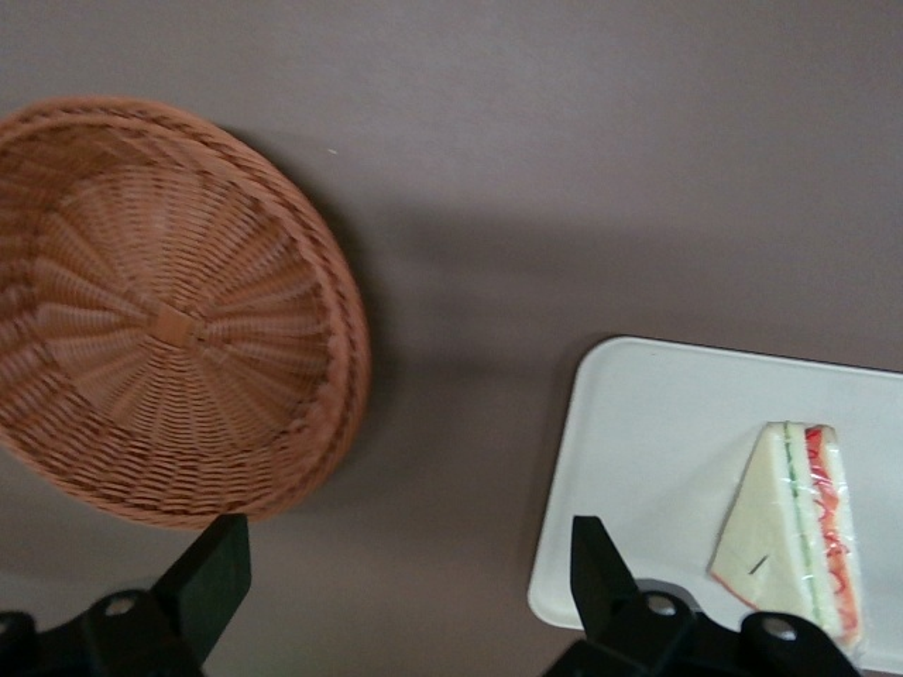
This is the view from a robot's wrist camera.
[request] What translation of the gripper, in its own frame, lands the fingertips on the basket at (170, 310) in cm? Roughly is fine.
[reply] 19 left / 4 up / 23 forward
[request] up or down in the cam view to aim at the sandwich at (797, 522)
[reply] down
[request] please estimate depth for the tray at (649, 467)
(in cm) Roughly is fine.
[reply] 42
[request] How far must the arm move sideways so the gripper is aligned with the tray at (649, 467) in cm? Roughly is fine.
[reply] 16 right
[request] What's the approach distance from the fingertips to the sandwich at (797, 522) in cm? Roughly is fine.
[reply] 19
[request] L/R offset to the sandwich at (797, 522) from the tips in cm? Roughly is fine.
[reply] 24 right
